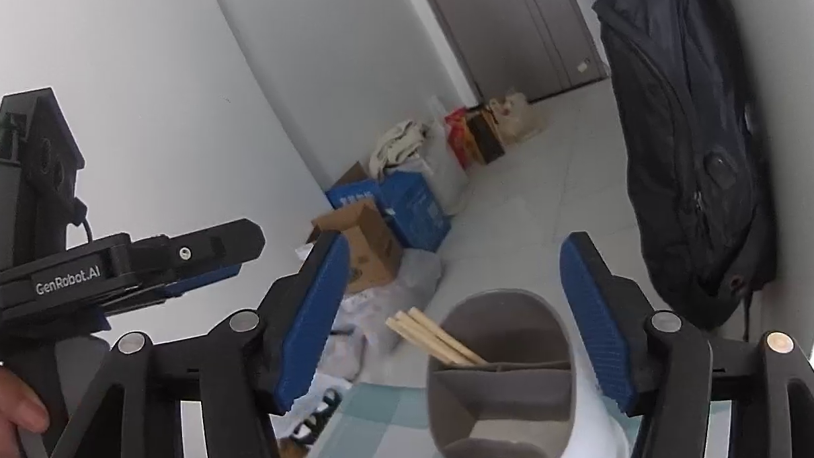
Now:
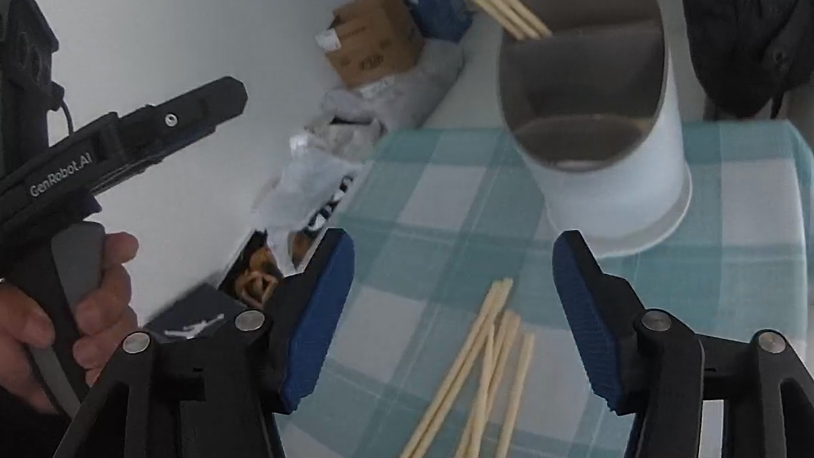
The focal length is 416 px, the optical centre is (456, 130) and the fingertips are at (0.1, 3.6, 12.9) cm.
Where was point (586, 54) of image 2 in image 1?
[505, 382]
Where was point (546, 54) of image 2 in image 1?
[471, 380]
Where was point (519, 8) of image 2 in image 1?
[443, 336]
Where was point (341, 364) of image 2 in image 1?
out of view
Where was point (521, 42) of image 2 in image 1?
[447, 367]
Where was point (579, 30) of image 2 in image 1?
[495, 366]
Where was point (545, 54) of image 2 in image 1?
[470, 380]
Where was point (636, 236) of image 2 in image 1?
out of view
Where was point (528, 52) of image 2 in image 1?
[454, 377]
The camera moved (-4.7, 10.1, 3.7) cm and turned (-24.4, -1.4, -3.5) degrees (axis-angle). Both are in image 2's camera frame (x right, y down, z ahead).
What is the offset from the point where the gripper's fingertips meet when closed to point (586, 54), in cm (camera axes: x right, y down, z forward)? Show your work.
In image 1: (505, 382)
Lens distortion: too large to triangulate
Estimated depth ≈ 24.1 cm
Right of the camera ≈ 7.9 cm
Down from the camera ≈ -4.7 cm
Offset = (right, down, depth) − fingertips = (7.9, -4.7, 24.1) − (0.1, 3.6, 12.9) = (7.8, -8.3, 11.2) cm
Between the fingers? no
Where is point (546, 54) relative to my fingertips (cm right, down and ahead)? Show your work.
In image 1: (471, 380)
Lens distortion: too large to triangulate
Estimated depth ≈ 25.4 cm
Right of the camera ≈ 5.7 cm
Down from the camera ≈ -4.8 cm
Offset = (right, down, depth) − fingertips = (5.7, -4.8, 25.4) − (0.1, 3.6, 12.9) = (5.6, -8.4, 12.5) cm
Between the fingers? no
